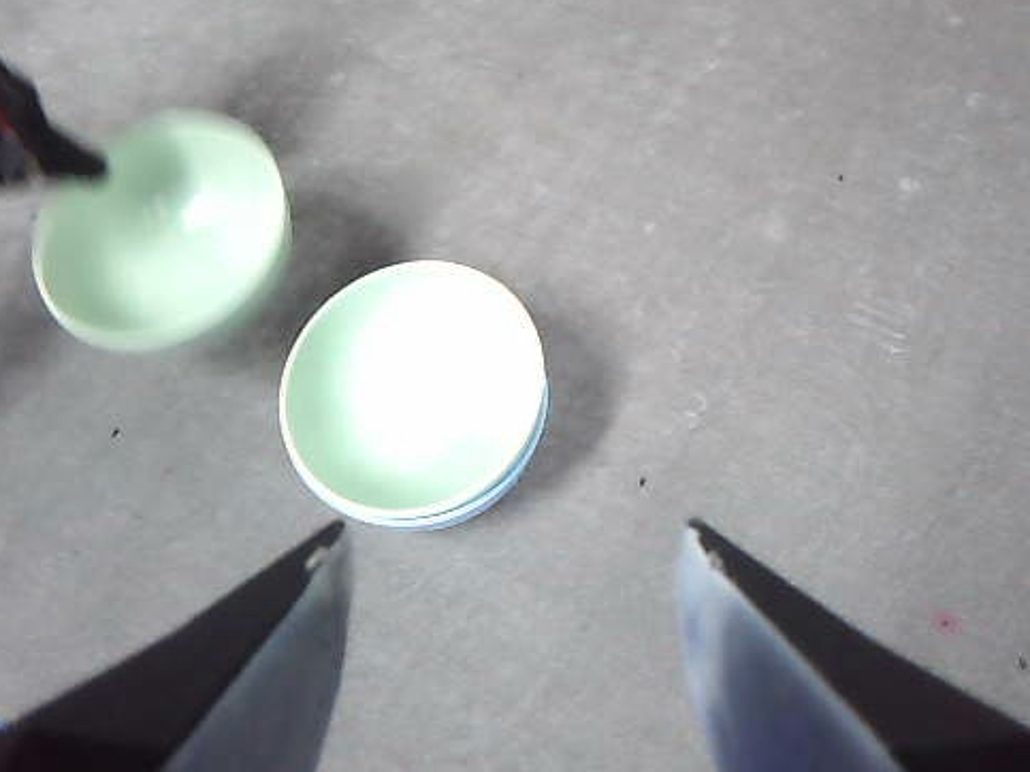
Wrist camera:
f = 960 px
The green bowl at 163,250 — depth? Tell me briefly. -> That's 0.560 metres.
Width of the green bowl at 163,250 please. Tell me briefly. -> Best guess: 0.141 metres.
